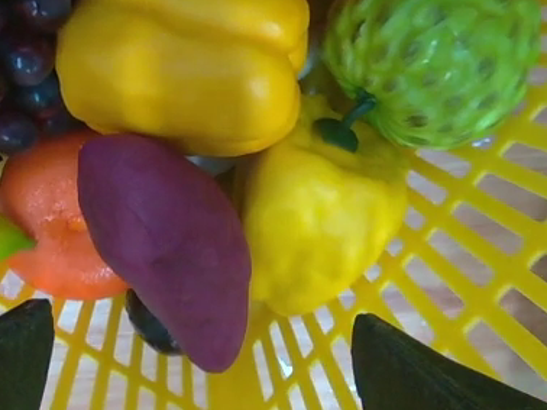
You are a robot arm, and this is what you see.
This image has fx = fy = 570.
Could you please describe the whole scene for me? Several colourful toy fruits and vegetables are gathered in a yellow plastic basket with an open lattice. They include purple, yellow, orange and green pieces, with a bunch of dark grapes at one corner. Two dark gripper fingers reach in from the bottom of the view.
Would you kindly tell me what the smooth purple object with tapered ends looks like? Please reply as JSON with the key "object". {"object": "toy purple sweet potato"}
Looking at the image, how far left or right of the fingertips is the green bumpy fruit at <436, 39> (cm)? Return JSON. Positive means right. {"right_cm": 7.7}
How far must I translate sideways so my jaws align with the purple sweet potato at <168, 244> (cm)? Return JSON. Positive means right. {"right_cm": -1.1}
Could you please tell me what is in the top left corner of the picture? It is a bunch of dark purple toy grapes.
